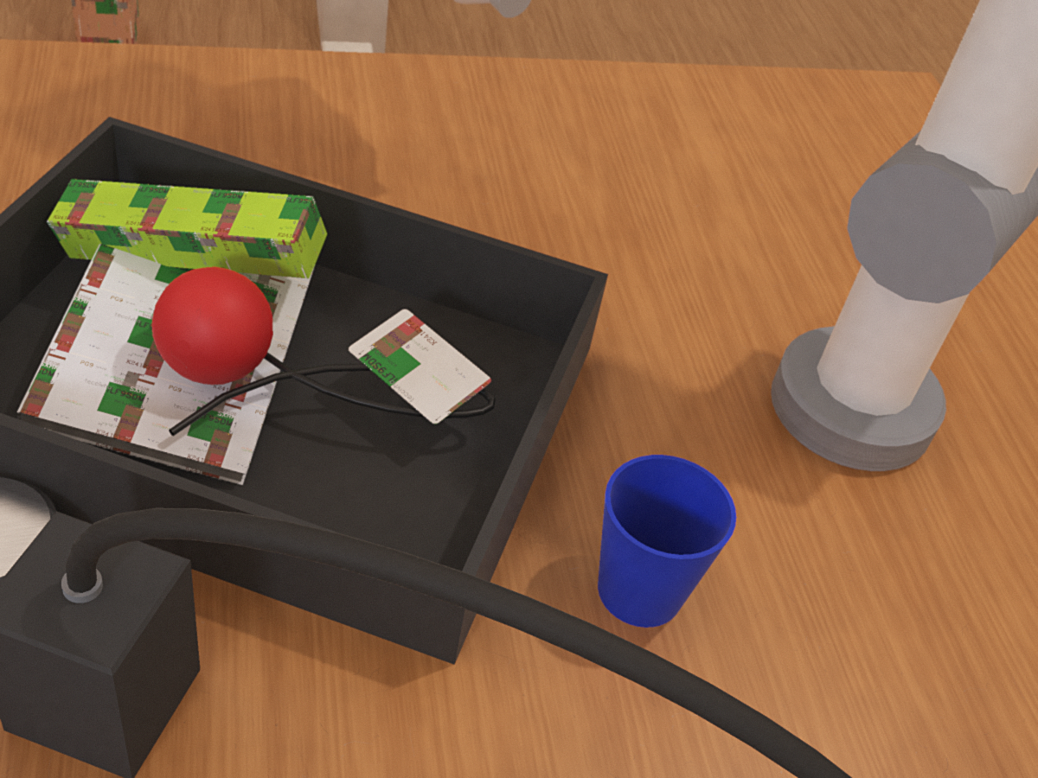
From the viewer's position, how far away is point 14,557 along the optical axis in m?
0.681

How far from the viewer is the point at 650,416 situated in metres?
0.880

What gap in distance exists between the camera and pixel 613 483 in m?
0.715

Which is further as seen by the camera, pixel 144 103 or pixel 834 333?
pixel 144 103

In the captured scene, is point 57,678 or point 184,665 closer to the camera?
point 57,678

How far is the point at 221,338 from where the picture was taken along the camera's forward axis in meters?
0.742

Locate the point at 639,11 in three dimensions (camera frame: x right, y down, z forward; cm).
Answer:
(30.9, -96.6, 308.6)

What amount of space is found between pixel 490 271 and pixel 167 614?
0.383 meters

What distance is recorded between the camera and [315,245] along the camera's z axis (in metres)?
0.824

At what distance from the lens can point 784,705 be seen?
72.4 centimetres

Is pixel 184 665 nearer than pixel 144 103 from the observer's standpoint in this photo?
Yes

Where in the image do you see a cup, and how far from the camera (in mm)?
(664, 522), 763 mm

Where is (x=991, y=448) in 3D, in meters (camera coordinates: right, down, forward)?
(0.355, 0.045, 0.907)

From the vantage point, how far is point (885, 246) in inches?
29.98

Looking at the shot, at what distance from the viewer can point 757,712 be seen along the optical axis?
1.604 ft

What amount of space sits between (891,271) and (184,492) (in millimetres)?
455

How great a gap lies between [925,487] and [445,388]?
0.355m

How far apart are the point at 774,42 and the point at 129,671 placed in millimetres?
2817

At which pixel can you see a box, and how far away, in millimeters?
(192, 226), 809 millimeters
